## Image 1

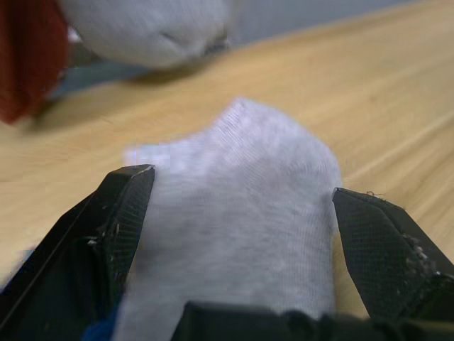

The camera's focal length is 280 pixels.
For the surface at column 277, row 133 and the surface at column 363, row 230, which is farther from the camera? The surface at column 277, row 133
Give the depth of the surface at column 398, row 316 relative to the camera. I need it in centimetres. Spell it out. Seven centimetres
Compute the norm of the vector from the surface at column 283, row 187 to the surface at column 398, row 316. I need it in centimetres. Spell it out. Five centimetres
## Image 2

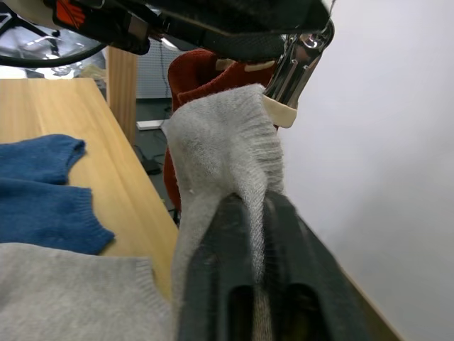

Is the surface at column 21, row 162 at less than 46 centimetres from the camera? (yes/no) Yes
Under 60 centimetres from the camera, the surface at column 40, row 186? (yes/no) Yes
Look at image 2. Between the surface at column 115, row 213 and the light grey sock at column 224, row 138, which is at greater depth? The surface at column 115, row 213
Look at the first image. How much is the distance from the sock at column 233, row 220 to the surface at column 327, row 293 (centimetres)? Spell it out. Four centimetres
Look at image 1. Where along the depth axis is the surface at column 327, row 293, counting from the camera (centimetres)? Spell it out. Nine centimetres
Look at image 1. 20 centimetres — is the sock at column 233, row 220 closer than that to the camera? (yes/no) Yes
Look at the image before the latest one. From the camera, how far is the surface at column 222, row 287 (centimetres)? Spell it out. Nine centimetres
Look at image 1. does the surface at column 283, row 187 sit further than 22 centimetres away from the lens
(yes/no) No
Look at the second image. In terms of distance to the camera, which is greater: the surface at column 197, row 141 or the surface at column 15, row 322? The surface at column 15, row 322
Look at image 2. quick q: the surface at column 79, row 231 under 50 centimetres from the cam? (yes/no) Yes
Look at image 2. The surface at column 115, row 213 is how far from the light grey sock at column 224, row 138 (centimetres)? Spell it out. Twenty-five centimetres
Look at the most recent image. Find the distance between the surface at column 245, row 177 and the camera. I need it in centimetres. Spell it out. Nine centimetres
